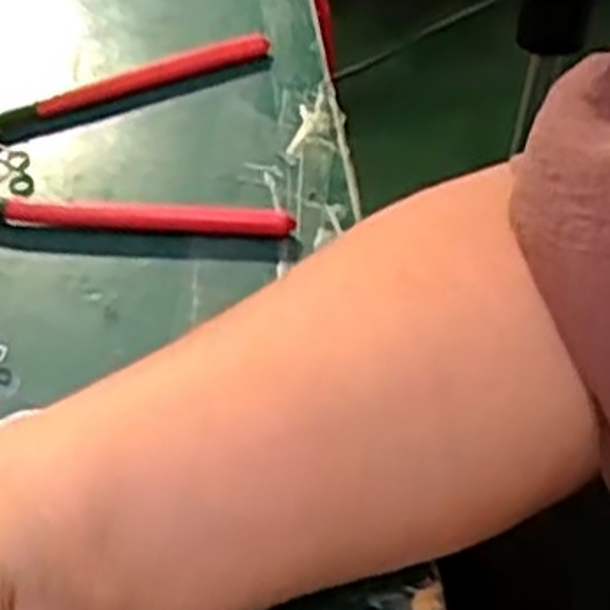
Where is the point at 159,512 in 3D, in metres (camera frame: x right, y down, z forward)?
(-0.030, 0.043, 0.238)

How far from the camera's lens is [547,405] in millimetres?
285

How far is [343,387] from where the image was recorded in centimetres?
26.7

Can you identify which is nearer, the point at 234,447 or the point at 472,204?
the point at 234,447

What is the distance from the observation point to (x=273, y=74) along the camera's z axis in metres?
0.450

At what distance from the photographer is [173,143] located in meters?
0.415

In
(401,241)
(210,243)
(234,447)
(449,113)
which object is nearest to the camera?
(234,447)

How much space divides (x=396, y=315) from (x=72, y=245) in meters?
0.143

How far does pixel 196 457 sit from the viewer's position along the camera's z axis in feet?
0.799

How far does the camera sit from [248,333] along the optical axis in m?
0.272

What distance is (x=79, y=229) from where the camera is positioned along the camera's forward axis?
15.14 inches

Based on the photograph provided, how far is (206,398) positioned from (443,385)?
60mm

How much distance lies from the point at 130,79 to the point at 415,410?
222 millimetres

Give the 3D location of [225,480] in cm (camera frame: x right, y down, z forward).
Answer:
(-1.7, 3.8, 24.7)

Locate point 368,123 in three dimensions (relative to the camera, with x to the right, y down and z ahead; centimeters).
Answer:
(9.2, -26.3, 161.7)

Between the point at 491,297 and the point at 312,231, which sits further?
the point at 312,231

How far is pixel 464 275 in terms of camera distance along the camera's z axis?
11.50 inches

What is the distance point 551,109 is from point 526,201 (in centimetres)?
3.1

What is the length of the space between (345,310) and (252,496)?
0.185ft

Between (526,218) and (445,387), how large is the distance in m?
0.053

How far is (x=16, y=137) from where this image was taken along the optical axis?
0.413 meters

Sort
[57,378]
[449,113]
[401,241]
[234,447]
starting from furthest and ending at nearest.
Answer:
[449,113] → [57,378] → [401,241] → [234,447]

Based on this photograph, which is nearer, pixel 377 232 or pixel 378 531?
pixel 378 531
